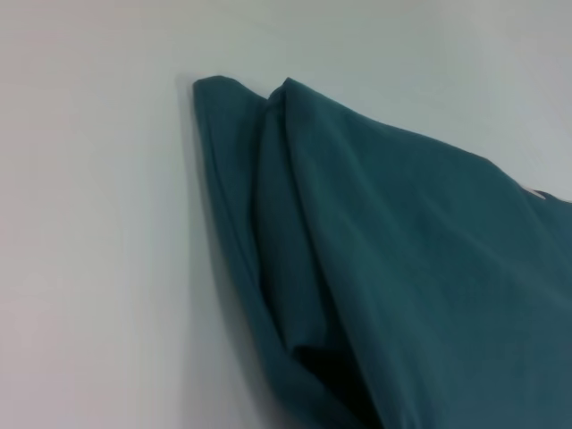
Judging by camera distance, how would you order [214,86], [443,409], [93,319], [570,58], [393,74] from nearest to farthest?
[93,319], [443,409], [214,86], [393,74], [570,58]

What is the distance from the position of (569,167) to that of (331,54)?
0.950 feet

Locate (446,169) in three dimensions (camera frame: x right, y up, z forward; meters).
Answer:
(0.107, 0.032, 0.351)

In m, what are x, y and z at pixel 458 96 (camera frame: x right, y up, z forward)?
(0.153, 0.105, 0.468)

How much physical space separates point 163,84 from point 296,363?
15.0 centimetres

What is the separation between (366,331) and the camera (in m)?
0.222

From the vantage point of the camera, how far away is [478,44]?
0.567m

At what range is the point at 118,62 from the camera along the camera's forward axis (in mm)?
263

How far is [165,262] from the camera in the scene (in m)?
0.222

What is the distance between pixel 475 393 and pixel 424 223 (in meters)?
0.094

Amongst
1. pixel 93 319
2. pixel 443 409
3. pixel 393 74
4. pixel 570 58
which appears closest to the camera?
pixel 93 319

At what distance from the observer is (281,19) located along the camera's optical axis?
0.369 m

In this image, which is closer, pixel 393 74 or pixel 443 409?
pixel 443 409

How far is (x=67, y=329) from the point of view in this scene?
0.188 m

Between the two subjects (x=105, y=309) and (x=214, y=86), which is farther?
(x=214, y=86)

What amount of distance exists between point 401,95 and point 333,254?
0.216 meters

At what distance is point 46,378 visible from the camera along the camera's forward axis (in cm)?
17.7

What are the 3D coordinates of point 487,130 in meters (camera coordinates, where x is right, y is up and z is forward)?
(0.176, 0.075, 0.464)

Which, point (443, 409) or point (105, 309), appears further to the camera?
point (443, 409)

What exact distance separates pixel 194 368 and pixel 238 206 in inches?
3.04

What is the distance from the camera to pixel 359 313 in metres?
0.225

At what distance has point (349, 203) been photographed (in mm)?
265

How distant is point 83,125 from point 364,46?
25.2cm
